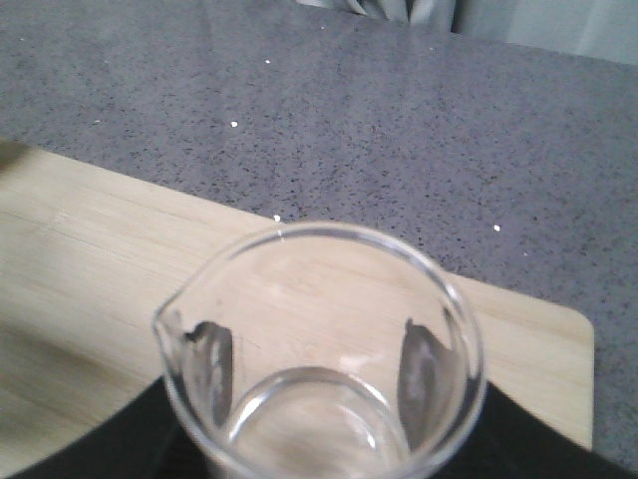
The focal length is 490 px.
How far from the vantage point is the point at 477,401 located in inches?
3.20

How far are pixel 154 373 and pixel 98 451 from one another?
0.382 feet

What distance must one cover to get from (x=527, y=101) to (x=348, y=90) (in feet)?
0.44

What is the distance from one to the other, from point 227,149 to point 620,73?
1.077ft

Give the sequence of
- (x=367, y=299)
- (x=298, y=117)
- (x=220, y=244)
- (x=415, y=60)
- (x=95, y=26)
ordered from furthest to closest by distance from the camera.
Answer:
(x=95, y=26) → (x=415, y=60) → (x=298, y=117) → (x=220, y=244) → (x=367, y=299)

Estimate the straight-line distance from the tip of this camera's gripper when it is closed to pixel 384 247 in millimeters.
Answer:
31

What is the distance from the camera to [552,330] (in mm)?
194

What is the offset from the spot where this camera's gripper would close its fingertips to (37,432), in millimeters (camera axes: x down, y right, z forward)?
(35, -94, 44)

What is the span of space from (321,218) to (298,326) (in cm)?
16.4

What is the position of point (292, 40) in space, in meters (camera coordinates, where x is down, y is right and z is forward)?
(-0.170, -0.027, 0.443)

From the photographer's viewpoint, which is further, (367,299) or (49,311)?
(49,311)

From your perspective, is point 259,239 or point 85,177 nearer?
point 259,239

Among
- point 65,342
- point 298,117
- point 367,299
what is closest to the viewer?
point 367,299

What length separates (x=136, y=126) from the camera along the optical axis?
1.088 ft

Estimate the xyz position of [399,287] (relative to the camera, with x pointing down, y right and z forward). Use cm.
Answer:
(1.4, 1.8, 11.4)

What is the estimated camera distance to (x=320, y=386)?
0.09 m

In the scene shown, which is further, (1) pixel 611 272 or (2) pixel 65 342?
(1) pixel 611 272

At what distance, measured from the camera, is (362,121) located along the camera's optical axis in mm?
344

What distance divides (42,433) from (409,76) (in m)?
0.34

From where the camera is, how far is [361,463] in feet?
0.29

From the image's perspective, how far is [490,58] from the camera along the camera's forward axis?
1.387 feet

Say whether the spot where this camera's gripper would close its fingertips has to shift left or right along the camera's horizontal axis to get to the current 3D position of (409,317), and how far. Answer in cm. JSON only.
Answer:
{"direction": "right", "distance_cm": 1.8}

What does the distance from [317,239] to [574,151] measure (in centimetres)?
26.9

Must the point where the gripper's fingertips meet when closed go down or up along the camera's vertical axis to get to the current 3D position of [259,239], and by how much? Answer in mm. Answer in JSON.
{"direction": "up", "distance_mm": 29}

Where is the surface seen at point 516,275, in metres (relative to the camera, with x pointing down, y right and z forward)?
(0.023, 0.095, 0.240)

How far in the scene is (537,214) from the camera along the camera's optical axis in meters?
0.27

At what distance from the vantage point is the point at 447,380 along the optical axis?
0.09m
